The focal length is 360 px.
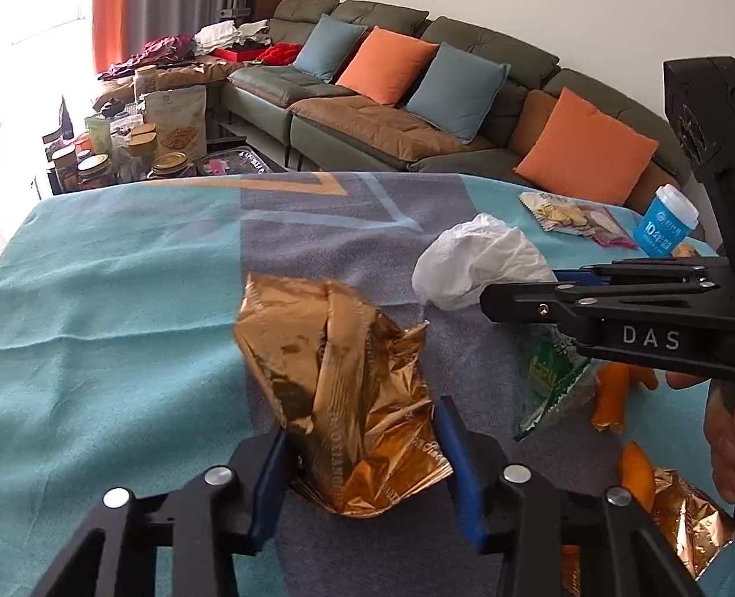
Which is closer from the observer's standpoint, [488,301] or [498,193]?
[488,301]

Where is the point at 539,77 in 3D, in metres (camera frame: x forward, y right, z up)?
(1.200, 0.740, 0.967)

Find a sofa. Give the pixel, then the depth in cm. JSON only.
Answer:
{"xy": [382, 125], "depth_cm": 121.3}

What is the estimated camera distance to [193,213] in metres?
0.189

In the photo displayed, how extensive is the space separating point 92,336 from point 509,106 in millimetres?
1573

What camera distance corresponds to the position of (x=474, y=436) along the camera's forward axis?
91 mm

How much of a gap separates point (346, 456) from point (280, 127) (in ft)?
5.661

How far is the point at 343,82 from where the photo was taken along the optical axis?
1.618 m

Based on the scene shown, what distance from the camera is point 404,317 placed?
0.165m

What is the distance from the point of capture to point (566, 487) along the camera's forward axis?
118 mm

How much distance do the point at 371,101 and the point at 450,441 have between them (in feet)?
5.525

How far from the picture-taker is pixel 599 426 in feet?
0.426

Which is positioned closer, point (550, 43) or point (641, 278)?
point (641, 278)

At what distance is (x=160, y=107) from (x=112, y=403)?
0.894m

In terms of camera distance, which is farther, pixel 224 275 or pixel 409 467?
pixel 224 275

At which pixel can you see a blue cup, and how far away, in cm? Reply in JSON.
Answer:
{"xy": [665, 226], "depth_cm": 26.8}

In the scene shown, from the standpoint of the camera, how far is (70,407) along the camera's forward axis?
9.7 cm

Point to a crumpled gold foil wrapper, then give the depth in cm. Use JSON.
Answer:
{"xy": [339, 389], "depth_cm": 9.9}

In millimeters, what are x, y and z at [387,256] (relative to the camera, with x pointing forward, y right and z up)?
(192, 11, 23)

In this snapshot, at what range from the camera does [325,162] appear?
140.6 centimetres
